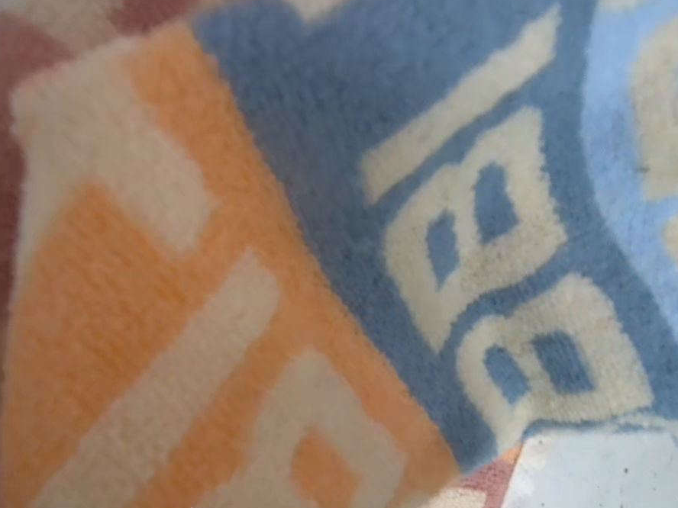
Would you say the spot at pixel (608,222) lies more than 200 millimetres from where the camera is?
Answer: no
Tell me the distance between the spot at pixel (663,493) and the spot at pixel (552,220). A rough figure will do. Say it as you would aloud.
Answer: one hundred seventy-nine millimetres
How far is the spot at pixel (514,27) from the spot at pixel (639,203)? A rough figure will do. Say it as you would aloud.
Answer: thirty-two millimetres
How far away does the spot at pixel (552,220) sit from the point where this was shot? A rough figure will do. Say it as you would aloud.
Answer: eighty-one millimetres
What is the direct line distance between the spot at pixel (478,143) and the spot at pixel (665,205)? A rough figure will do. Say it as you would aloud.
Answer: thirty-one millimetres
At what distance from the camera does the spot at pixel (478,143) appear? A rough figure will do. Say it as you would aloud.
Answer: seventy-eight millimetres
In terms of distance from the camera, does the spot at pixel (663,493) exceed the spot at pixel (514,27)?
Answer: yes
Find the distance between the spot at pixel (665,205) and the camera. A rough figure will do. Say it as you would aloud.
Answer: eighty-one millimetres
